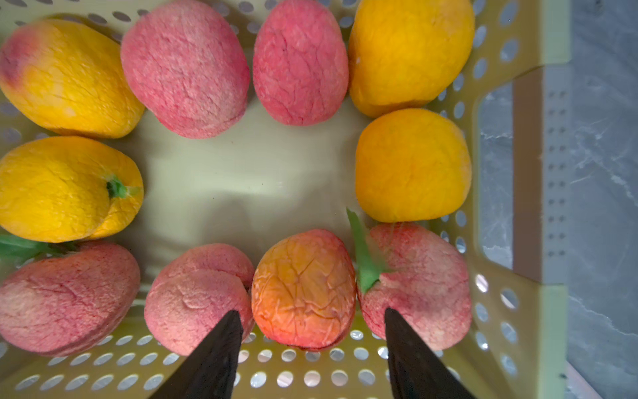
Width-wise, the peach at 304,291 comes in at 5.9 centimetres.
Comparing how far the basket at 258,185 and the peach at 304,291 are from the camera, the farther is the basket.
